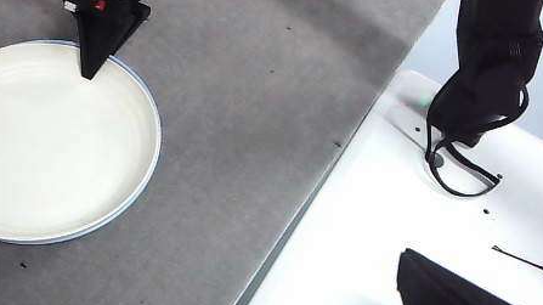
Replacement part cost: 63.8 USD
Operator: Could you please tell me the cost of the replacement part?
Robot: The replacement part costs 63.8 USD.
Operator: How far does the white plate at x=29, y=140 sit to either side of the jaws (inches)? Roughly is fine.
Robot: From here, 6 inches left.
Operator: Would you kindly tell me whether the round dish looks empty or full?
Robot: It looks empty.
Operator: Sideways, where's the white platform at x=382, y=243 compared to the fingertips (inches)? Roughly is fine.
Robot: For the white platform at x=382, y=243: 7 inches right.
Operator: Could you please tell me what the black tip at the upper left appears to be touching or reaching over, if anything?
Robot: The edge of the plate.
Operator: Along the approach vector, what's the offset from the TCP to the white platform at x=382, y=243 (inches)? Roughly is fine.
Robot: Approx. 13 inches.
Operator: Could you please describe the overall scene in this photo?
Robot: A round white plate with a blue rim rests on a grey surface at the left, partly cut off by the edge of the photo. To the right is a white surface with some dark spots, and a black object with a looped black cord or strap is at the upper right. Other black parts show at the top left and the bottom right.
